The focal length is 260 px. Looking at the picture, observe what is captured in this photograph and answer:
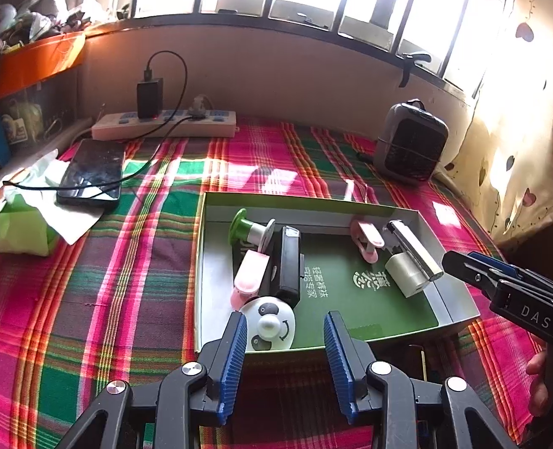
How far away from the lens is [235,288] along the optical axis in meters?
0.186

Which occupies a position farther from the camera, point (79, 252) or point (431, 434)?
point (79, 252)

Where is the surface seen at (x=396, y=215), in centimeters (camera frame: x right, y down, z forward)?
(13.9, -1.3, 27.9)

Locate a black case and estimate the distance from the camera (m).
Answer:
[289, 265], 0.190 m

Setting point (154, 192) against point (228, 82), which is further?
point (228, 82)

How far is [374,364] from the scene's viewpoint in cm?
7.3

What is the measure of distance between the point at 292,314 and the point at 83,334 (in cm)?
15.8

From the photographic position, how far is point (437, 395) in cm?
5.8

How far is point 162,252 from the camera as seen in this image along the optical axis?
21.0cm

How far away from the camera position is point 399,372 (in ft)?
0.224

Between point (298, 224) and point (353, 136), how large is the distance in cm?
38.0

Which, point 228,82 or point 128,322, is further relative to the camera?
point 228,82

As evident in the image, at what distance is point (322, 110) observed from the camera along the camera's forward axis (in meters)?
0.524

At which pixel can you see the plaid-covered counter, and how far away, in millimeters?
[116,303], 165 millimeters

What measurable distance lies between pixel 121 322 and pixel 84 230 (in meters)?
0.102

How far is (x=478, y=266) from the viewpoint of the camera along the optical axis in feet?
0.472

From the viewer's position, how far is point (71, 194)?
205 mm

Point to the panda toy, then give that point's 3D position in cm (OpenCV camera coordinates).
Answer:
[271,324], at (-0.3, 6.0, 14.9)

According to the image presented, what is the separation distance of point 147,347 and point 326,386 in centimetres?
12.7

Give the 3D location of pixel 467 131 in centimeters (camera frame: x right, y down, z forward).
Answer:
(46.7, -24.6, 48.7)

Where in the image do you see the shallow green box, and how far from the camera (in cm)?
(217, 202), 23.6 cm
